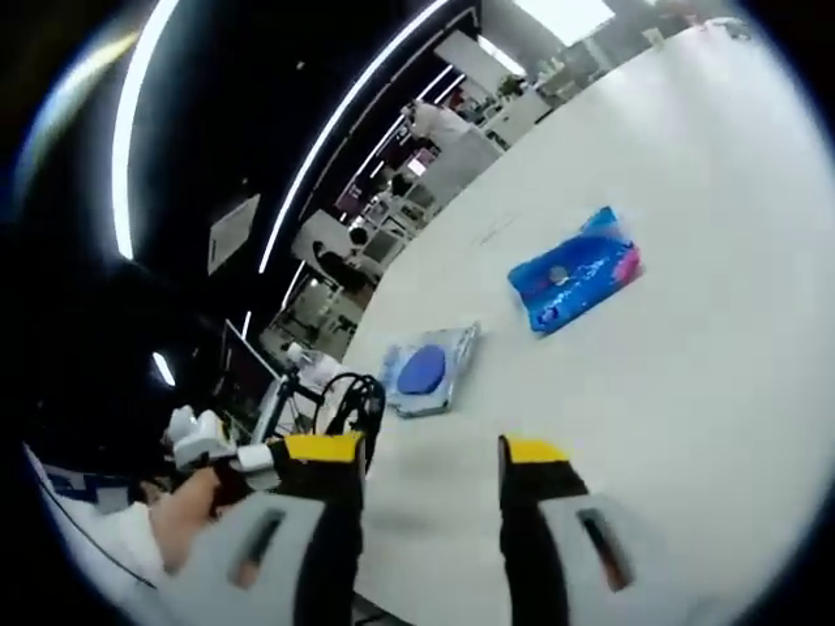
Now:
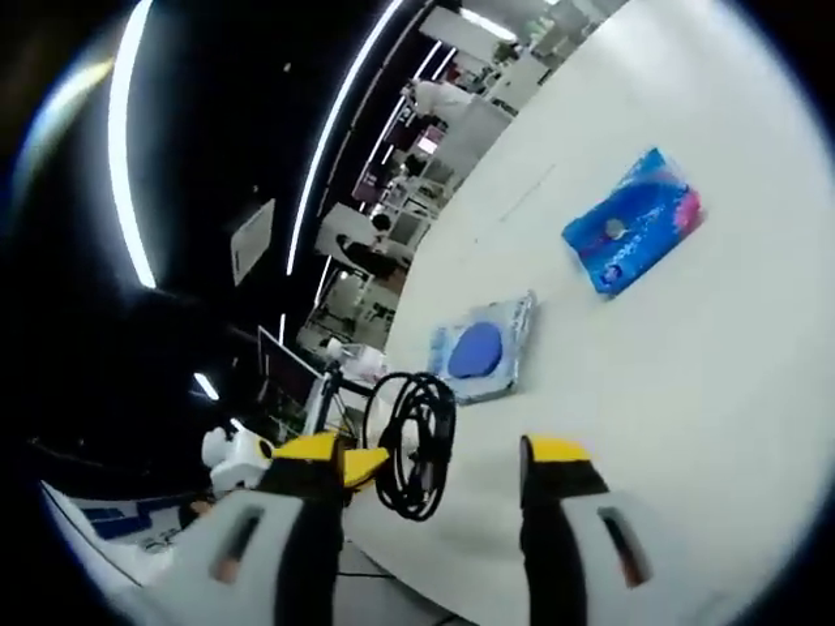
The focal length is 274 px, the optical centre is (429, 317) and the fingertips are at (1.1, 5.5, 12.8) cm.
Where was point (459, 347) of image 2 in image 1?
[409, 366]
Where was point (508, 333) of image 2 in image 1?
[451, 357]
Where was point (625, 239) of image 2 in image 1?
[566, 285]
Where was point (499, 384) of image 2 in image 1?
[436, 401]
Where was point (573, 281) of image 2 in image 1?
[514, 317]
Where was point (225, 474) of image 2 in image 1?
[190, 446]
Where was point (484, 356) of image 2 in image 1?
[428, 376]
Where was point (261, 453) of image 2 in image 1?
[223, 433]
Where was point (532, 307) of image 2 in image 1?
[475, 336]
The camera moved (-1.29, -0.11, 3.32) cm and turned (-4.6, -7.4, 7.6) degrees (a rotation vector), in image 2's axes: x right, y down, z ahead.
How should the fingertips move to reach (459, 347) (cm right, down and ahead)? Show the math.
Same point in image 1: (409, 366)
Lens distortion: too large to triangulate
Depth by eye ~ 37.7 cm
Right of the camera = (x - centre x) * depth / focal length = (459 - 429) * 37.7 / 274 = 4.1 cm
Down from the camera = (y - centre y) * depth / focal length = (347 - 317) * 37.7 / 274 = 4.1 cm
From the fingertips = (right, down, depth) - fingertips = (4.1, 4.1, 37.7) - (1.1, 5.5, 12.8) = (3.0, -1.4, 24.9) cm
Is that point where the fingertips would close? no
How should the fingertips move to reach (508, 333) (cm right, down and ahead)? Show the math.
Same point in image 1: (451, 357)
Lens distortion: too large to triangulate
Depth by eye ~ 28.8 cm
Right of the camera ~ 8.5 cm
Down from the camera ~ 1.8 cm
From the fingertips = (right, down, depth) - fingertips = (8.5, 1.8, 28.8) - (1.1, 5.5, 12.8) = (7.4, -3.7, 16.0) cm
Is that point where the fingertips would close? no
